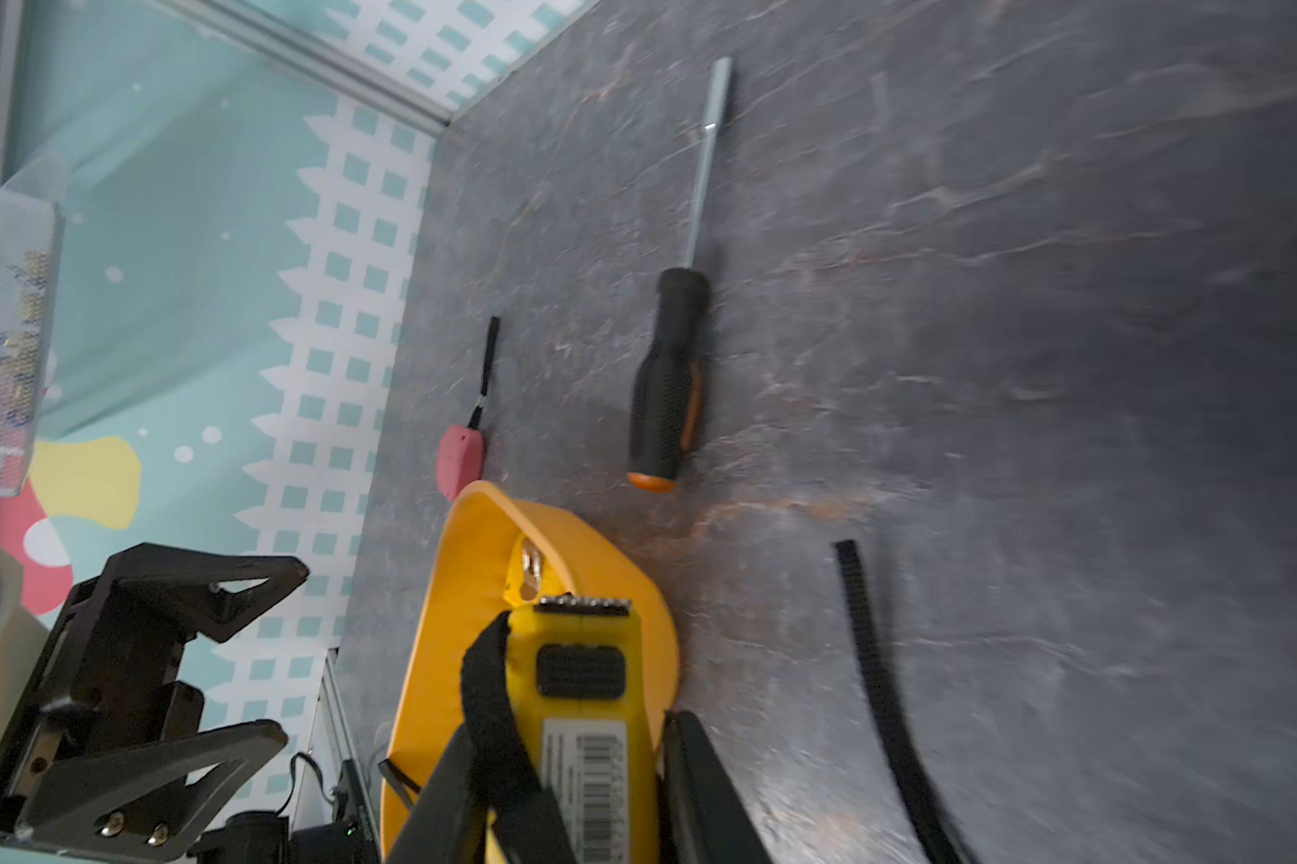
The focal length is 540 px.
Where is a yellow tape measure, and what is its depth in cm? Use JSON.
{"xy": [582, 680], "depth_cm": 8.5}
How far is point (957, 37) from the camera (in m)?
0.18
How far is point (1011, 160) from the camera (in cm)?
16.6
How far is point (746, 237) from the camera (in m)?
0.25
